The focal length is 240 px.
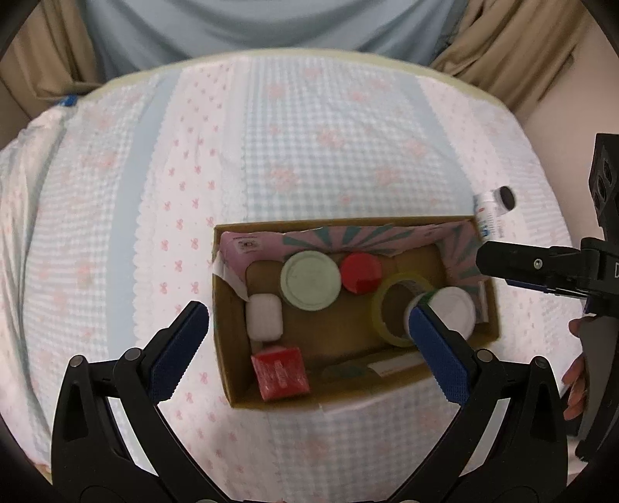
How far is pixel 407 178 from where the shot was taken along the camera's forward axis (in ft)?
1.269

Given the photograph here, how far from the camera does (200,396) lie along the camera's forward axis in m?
0.239

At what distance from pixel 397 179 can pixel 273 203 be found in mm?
216

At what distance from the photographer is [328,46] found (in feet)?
1.953

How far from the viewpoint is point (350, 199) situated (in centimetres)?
36.1

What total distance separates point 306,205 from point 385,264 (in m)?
0.143

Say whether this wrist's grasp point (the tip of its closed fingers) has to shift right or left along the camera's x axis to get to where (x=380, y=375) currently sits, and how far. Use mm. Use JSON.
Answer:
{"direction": "right", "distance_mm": 75}

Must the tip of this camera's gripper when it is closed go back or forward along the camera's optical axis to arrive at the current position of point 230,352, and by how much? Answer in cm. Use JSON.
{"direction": "forward", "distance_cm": 7.0}

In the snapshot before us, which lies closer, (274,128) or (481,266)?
(481,266)

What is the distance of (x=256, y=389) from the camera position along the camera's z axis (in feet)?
0.682

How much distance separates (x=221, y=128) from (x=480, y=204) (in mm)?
517

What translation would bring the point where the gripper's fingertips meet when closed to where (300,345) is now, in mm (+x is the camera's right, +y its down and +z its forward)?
(-10, 96, 148)

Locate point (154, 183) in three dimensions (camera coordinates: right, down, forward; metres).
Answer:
(-0.265, -0.099, 0.338)

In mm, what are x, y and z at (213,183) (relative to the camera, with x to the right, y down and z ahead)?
(-152, -92, 348)

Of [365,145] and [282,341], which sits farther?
[365,145]

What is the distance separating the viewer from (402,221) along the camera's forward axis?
24.4 centimetres

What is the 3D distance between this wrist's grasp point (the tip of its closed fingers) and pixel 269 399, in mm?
117

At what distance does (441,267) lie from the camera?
0.334 m

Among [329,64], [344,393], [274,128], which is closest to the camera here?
[344,393]

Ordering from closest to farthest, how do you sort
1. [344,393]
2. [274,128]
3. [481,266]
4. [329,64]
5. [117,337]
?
[481,266]
[344,393]
[117,337]
[274,128]
[329,64]

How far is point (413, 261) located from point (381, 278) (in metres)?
0.078

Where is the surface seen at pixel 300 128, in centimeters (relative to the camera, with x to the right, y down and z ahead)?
(-1.6, -20.7, 40.0)

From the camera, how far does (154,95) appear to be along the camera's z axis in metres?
0.397

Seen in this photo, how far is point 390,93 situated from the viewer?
1.541 feet

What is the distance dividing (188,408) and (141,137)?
0.489 metres

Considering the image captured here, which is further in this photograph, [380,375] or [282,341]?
[282,341]

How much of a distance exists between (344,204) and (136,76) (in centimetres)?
69.2
